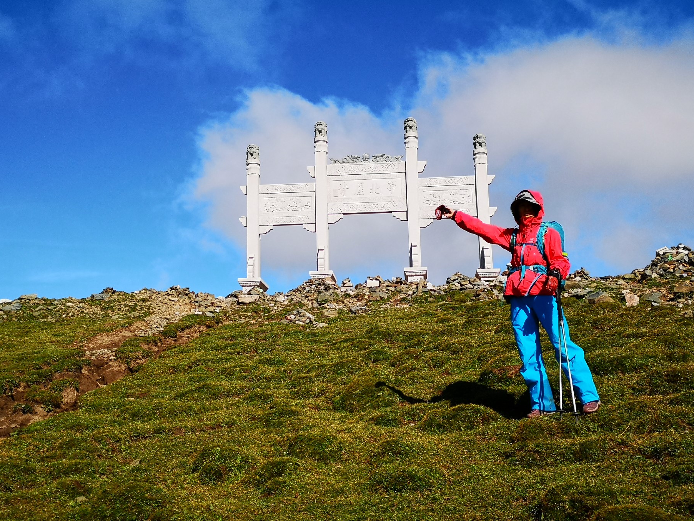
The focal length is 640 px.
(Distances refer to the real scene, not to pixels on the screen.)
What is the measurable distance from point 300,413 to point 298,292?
70.5 feet

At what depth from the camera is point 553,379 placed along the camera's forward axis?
1304cm

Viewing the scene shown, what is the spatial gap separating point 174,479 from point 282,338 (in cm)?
1281

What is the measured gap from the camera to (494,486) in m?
9.19

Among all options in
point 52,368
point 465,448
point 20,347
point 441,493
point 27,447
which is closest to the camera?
point 441,493

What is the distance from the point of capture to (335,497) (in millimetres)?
9567

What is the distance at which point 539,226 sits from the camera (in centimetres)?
1137

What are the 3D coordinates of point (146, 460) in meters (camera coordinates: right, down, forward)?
(-3.63, 3.62, 11.82)

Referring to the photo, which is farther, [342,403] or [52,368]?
[52,368]

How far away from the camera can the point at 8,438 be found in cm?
1368

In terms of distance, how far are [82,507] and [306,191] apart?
30444mm

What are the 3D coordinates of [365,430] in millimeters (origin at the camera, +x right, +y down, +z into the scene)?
(350, 3266, 12428)

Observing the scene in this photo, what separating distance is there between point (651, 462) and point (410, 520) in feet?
11.6

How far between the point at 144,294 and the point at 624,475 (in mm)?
29596

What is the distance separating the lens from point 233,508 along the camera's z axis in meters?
9.49

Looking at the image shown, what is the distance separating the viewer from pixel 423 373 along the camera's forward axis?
16069 millimetres

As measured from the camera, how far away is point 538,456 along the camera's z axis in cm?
986

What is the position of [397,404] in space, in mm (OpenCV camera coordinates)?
(1097, 3096, 13902)

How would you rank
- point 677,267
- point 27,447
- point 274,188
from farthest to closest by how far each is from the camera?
point 274,188, point 677,267, point 27,447

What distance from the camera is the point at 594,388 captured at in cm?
1104

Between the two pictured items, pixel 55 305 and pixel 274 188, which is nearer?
pixel 55 305

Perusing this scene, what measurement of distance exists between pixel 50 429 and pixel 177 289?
21.2m
